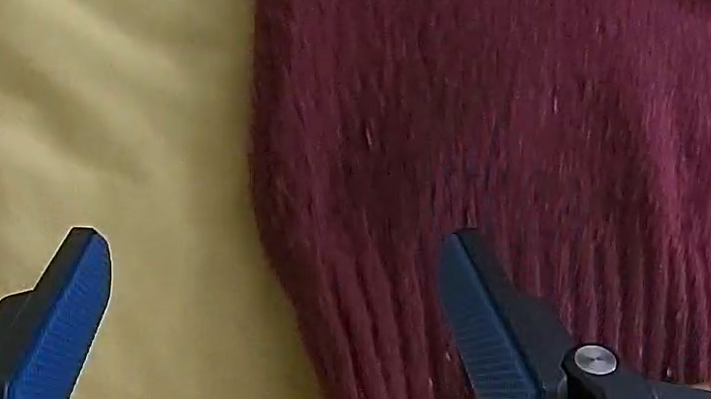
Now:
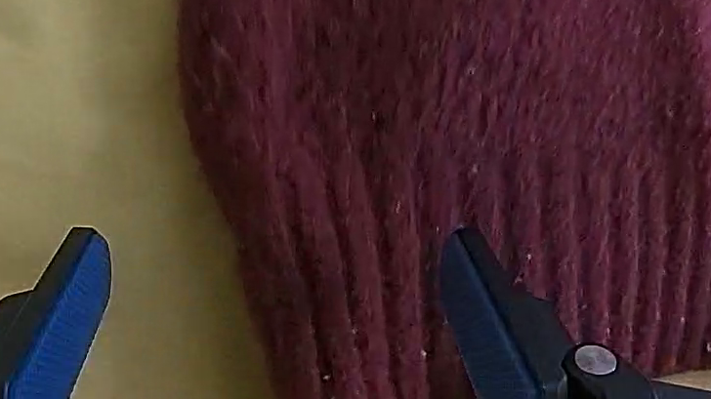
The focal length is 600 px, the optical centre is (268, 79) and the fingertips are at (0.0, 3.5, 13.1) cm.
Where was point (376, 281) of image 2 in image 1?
[393, 331]
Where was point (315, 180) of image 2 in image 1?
[348, 268]
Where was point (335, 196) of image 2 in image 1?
[362, 277]
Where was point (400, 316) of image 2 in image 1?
[412, 356]
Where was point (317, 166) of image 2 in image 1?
[349, 258]
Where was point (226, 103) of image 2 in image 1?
[286, 220]
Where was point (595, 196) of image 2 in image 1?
[556, 264]
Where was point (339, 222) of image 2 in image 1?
[366, 294]
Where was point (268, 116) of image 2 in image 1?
[315, 226]
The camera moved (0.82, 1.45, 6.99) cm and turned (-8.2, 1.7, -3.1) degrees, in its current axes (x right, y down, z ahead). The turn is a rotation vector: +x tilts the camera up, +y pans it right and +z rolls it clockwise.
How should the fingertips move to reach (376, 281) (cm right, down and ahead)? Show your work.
Match in image 1: (393, 331)
Lens distortion: too large to triangulate
Depth by eye ≈ 13.9 cm
Right of the camera ≈ 2.6 cm
Down from the camera ≈ 4.9 cm
Offset = (right, down, depth) - fingertips = (2.6, 4.9, 13.9) - (0.0, 3.5, 13.1) = (2.6, 1.4, 0.8) cm
Would the fingertips close on that exact spot? maybe
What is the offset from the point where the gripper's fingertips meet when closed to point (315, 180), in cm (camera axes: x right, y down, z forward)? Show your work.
Match in image 1: (348, 268)
Lens distortion: small
Corrected for the turn = (348, 268) rotated by (8.2, -1.7, 3.1) degrees = (320, 180)
Disparity in x = 320 - 315 = 5 px, too small to triangulate
Depth by eye ≈ 14.2 cm
Right of the camera = (x - centre x) · depth / focal length = (315 - 268) · 14.2 / 600 = 1.1 cm
Down from the camera = (y - centre y) · depth / focal length = (180 - 79) · 14.2 / 600 = 2.4 cm
Offset = (right, down, depth) - fingertips = (1.1, 2.4, 14.2) - (0.0, 3.5, 13.1) = (1.1, -1.1, 1.1) cm
Would the fingertips close on that exact spot? maybe
